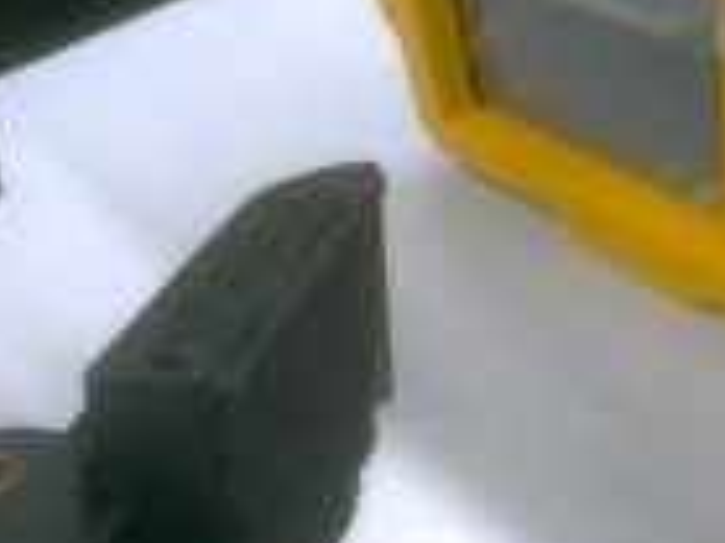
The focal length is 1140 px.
In terms of distance to the camera, which is greater: the spot at pixel [279, 441] or the spot at pixel [591, 2]? spot at pixel [591, 2]
Please tell me the depth of the spot at pixel [633, 96] as seen from the camera. Use centimetres. Number only. 31.9
In this picture, how far from the camera is the spot at pixel [331, 509]? Use centimetres. Number only. 8.8
what is distance of the spot at pixel [216, 425] to the camera
Use centimetres. Number only. 7.1
the spot at pixel [388, 91] further from lens than the spot at pixel [263, 294] yes
